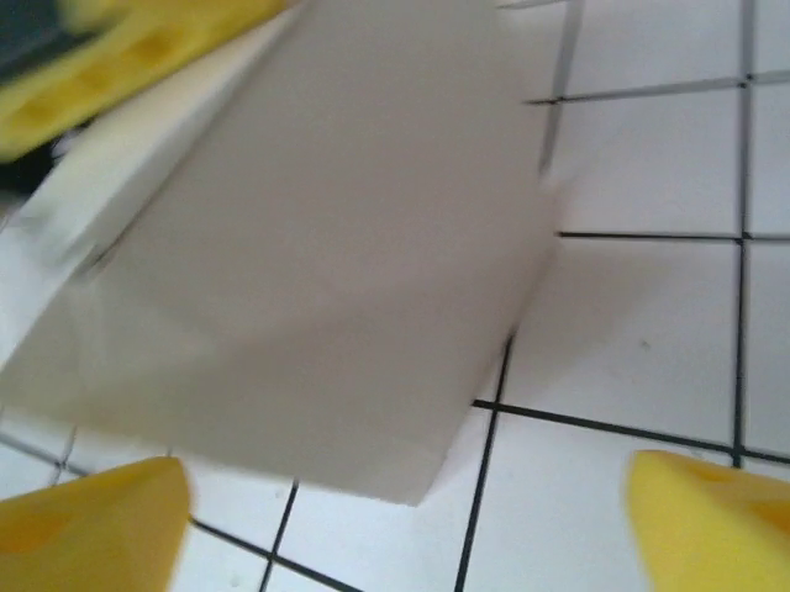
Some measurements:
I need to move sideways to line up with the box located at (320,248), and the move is 21 mm to the left.
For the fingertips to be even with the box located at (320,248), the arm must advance 47 mm.
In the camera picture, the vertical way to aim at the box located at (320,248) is up.
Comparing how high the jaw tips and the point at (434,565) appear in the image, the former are higher.
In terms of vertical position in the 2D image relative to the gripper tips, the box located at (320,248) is further up.
